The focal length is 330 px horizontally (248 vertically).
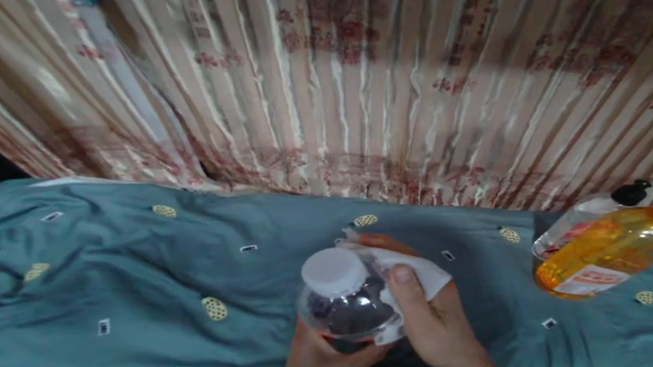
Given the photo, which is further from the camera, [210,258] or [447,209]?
[447,209]

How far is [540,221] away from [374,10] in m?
0.677

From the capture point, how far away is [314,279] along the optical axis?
0.211m

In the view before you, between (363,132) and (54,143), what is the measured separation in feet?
2.831

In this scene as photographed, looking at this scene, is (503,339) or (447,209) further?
(447,209)

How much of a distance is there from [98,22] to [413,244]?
2.943 ft

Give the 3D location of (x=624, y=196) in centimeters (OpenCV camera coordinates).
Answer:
(34.7, 1.7, 32.1)

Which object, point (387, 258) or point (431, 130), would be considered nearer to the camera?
point (387, 258)

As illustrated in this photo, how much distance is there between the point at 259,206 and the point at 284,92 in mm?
534

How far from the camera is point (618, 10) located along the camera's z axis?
59.7 cm

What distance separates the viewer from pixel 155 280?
46.8 cm

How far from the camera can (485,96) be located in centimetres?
84.4

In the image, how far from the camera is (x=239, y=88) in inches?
37.60

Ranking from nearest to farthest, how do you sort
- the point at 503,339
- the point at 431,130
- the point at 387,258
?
1. the point at 387,258
2. the point at 503,339
3. the point at 431,130

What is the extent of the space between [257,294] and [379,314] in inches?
9.64

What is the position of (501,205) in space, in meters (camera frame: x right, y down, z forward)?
(0.573, 0.094, 0.981)

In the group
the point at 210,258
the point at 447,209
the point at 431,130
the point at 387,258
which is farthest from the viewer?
the point at 431,130

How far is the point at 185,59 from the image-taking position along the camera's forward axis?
0.897 meters

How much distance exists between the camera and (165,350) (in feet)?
1.276

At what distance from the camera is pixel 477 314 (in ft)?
1.237

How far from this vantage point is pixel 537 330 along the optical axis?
13.76 inches

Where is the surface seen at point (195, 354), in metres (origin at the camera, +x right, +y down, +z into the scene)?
(-0.143, 0.255, 0.381)

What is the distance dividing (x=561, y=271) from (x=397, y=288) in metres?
0.309
